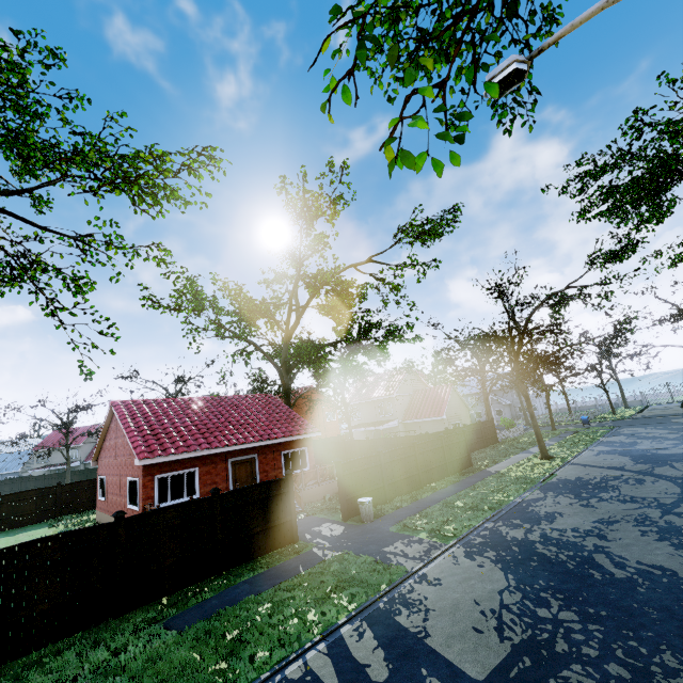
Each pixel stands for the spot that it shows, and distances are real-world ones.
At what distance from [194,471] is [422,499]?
37.4 feet

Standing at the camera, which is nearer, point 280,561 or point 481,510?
point 280,561

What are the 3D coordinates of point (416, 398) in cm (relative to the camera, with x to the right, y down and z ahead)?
(887, 673, 4025)

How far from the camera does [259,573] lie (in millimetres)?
10727

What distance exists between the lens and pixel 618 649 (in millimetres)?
5855

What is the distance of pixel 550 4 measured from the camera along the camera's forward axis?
259 inches

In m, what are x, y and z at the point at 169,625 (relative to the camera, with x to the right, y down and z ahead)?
(-4.29, 7.08, 8.50)

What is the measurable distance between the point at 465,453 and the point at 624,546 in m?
14.0

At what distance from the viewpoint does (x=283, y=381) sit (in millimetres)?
32750

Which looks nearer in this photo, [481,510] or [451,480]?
[481,510]

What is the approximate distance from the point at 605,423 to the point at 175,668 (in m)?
49.3

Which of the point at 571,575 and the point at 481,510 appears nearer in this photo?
the point at 571,575

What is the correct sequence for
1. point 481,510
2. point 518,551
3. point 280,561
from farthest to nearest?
point 481,510, point 280,561, point 518,551

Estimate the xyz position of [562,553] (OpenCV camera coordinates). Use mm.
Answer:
(6216, 5946, 9586)

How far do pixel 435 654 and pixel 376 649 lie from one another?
1.16m

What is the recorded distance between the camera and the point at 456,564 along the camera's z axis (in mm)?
9852

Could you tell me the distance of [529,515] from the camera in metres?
13.0

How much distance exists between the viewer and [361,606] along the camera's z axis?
8.23m

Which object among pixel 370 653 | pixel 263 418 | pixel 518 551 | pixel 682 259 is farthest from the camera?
pixel 682 259

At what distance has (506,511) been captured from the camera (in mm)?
13898

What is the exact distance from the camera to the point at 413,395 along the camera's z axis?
40.9 meters

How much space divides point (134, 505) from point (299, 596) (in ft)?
36.5

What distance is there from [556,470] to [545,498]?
20.7 feet
